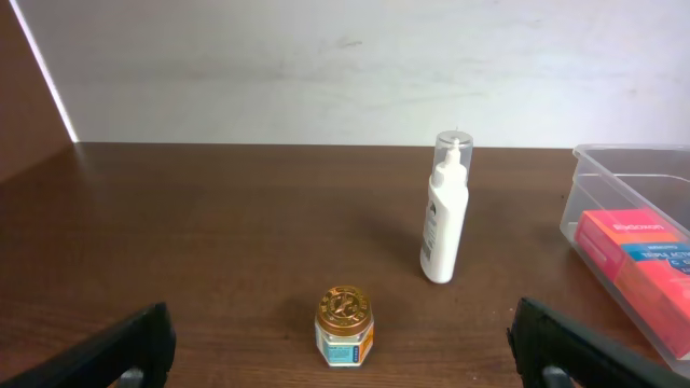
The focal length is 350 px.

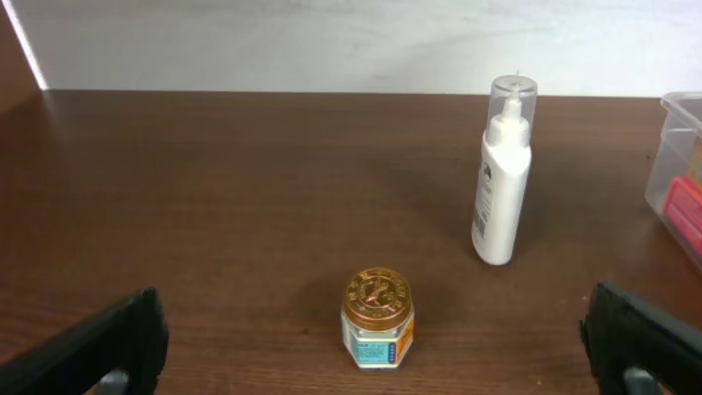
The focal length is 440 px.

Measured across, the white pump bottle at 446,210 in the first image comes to 3 centimetres.
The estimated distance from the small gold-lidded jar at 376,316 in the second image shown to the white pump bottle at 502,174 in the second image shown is 13 centimetres.
